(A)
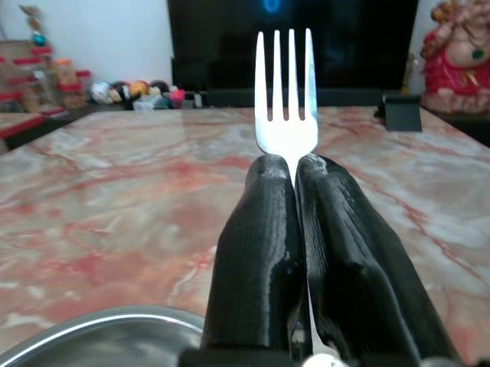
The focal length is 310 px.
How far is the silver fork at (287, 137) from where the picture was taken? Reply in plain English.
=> About 11.5 cm from the camera.
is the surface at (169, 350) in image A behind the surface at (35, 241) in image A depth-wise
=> No.
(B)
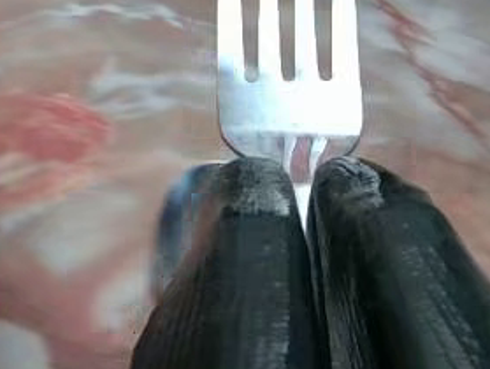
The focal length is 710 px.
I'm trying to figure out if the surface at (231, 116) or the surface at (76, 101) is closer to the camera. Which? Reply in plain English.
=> The surface at (231, 116) is nearer.
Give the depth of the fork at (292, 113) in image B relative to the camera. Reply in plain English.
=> Maybe 11.8 cm.
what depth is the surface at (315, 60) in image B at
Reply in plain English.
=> Approximately 12.4 cm.
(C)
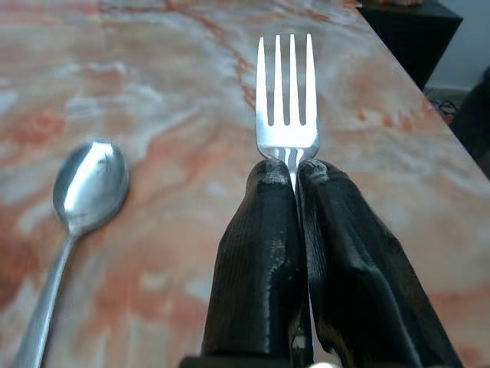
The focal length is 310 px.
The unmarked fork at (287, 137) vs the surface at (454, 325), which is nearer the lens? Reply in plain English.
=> Closer: the unmarked fork at (287, 137)
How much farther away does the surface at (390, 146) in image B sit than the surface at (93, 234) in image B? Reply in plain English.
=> Roughly 6.5 cm farther from the camera.
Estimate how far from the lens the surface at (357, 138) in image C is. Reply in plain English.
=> About 25.4 cm from the camera.
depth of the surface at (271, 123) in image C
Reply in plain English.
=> About 12.5 cm.
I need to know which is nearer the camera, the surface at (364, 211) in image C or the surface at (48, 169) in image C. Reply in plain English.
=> The surface at (364, 211) in image C, by the look of it.
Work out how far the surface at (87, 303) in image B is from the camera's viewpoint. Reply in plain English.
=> Close to 20.0 cm.
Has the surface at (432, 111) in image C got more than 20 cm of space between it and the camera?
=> Yes.
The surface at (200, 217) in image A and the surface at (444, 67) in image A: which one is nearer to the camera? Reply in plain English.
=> The surface at (200, 217) in image A is in front.
